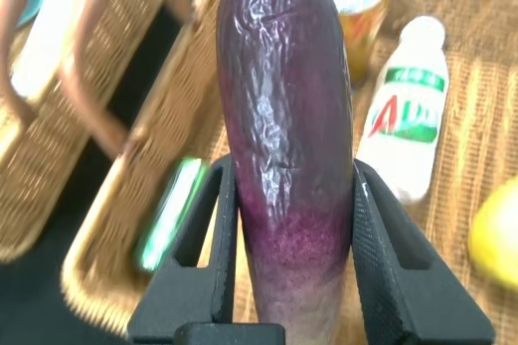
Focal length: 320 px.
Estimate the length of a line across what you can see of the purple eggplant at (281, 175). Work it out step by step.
Real span ≈ 3.5 cm
Edge pixels: (235, 178), (353, 171)
Apparent span = √((353 − 235)² + (178 − 171)²) = 118 px
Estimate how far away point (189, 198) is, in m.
0.229
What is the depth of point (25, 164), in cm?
21.1
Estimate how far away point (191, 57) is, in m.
0.232
